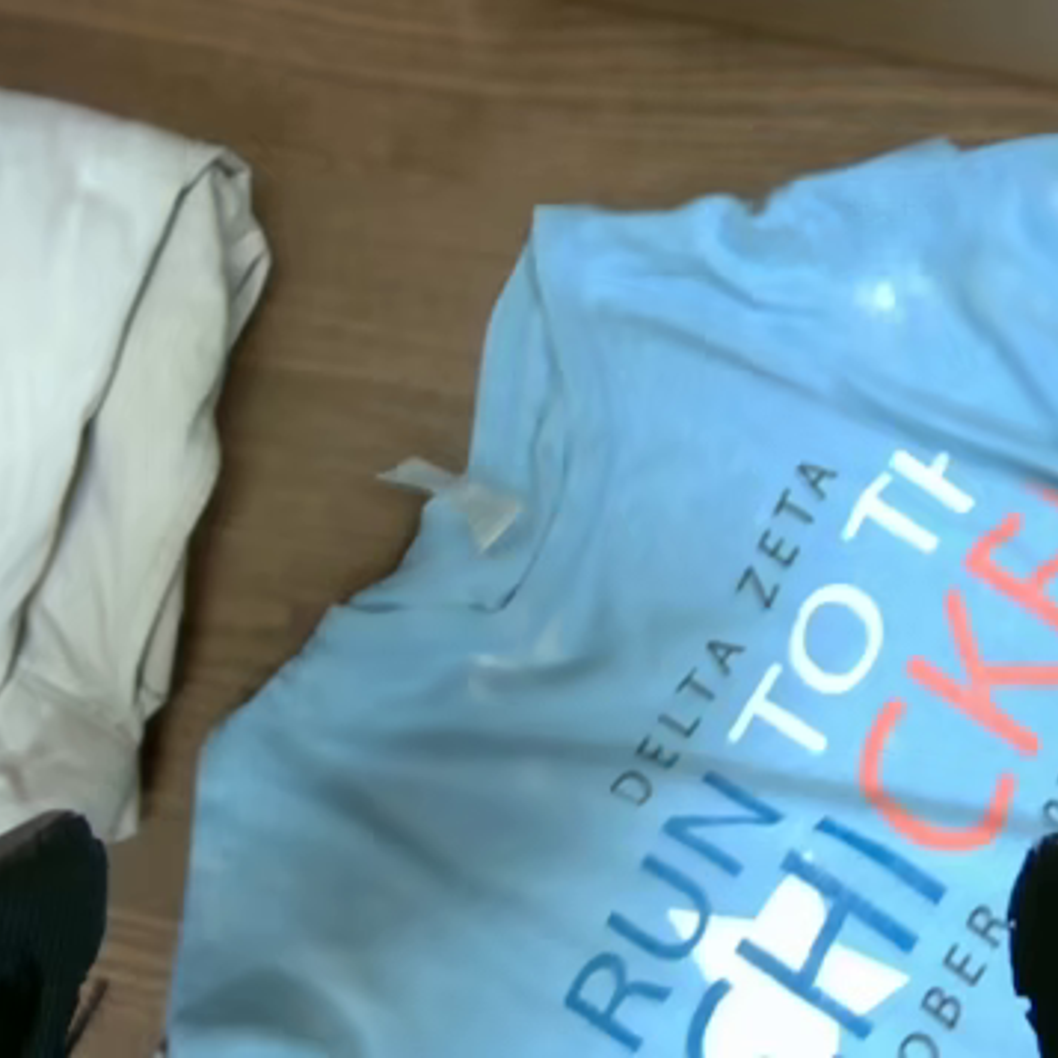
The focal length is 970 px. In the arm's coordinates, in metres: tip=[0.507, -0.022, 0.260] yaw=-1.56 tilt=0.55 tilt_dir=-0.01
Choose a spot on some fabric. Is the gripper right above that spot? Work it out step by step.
Fabric: pixel (955, 425)
Spot straight below the gripper: (550, 687)
Offset right in the image ~ 0.152 m
Offset up in the image ~ 0.099 m
Image right, in the arm's axes = (cos(yaw), sin(yaw)) = (cos(-1.56), sin(-1.56)) = (0.011, -1.000)
Image up, in the arm's axes = (-sin(yaw), cos(yaw)) = (1.000, 0.011)
Move = offset right * image right + offset up * image up = 0.152 * (0.011, -1.000) + 0.099 * (1.000, 0.011) = (0.101, -0.151) m
Goal = tip + move = (0.507, -0.022) + (0.101, -0.151) = (0.608, -0.173) m
Distance to move = sqrt(0.101**2 + (-0.151)**2) = 0.182 m
Lined up (within 0.02 m)? 0.182 >= 0.02, so no
